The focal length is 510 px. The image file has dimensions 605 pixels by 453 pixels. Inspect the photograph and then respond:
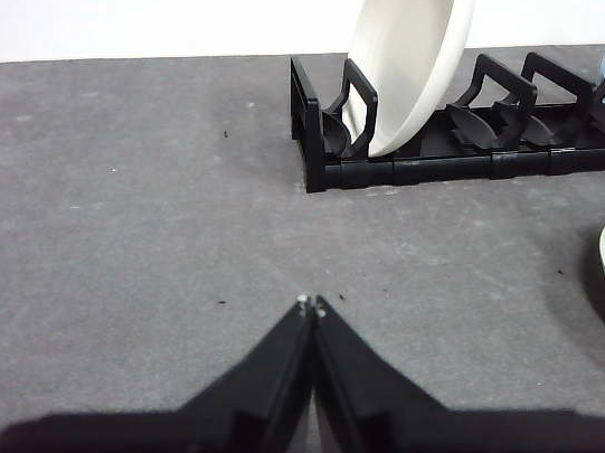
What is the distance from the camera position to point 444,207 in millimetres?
396

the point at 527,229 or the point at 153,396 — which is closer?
the point at 153,396

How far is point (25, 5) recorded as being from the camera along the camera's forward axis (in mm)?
666

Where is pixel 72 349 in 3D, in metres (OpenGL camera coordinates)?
(-0.124, -0.066, -0.279)

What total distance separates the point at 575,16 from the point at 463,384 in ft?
2.394

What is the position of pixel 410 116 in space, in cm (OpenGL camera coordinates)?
(8.1, 8.2, -37.7)

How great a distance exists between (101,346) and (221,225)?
0.127m

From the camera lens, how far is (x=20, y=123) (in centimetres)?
52.9

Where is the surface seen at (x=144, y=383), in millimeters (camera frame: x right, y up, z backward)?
(-79, -79, -262)

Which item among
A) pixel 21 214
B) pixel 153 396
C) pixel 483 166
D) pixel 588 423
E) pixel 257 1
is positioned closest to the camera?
pixel 588 423

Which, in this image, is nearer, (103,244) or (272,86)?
(103,244)

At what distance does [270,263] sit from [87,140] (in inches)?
10.56

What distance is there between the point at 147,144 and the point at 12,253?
0.177 meters

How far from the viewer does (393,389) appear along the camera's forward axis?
85mm

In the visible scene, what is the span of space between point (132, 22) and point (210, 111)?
0.241m

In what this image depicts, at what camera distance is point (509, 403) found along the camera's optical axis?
0.823 feet

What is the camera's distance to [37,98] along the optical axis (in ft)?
1.930

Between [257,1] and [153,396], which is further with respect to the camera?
[257,1]

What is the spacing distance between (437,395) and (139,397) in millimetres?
147

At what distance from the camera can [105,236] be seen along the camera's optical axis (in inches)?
14.40

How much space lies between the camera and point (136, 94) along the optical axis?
602mm

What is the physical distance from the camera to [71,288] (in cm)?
32.0

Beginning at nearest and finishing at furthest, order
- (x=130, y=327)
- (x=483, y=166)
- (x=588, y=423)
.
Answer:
1. (x=588, y=423)
2. (x=130, y=327)
3. (x=483, y=166)
